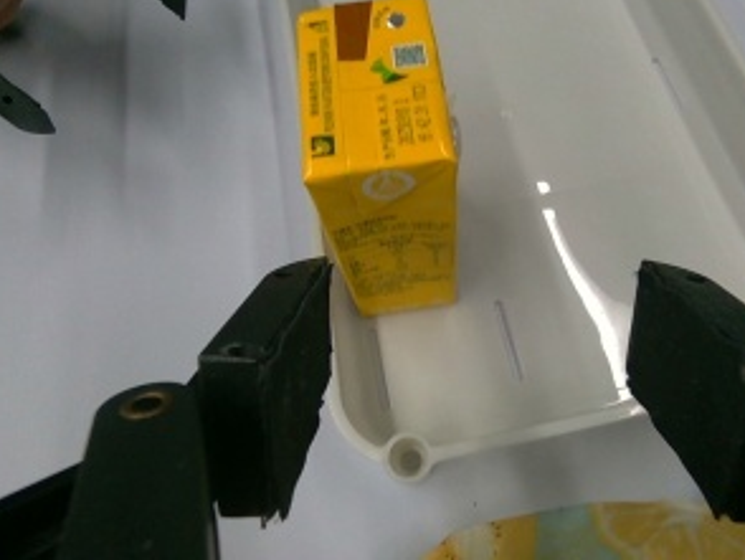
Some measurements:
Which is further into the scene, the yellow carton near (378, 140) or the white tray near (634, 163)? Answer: the white tray
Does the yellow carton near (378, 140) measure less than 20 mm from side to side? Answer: no
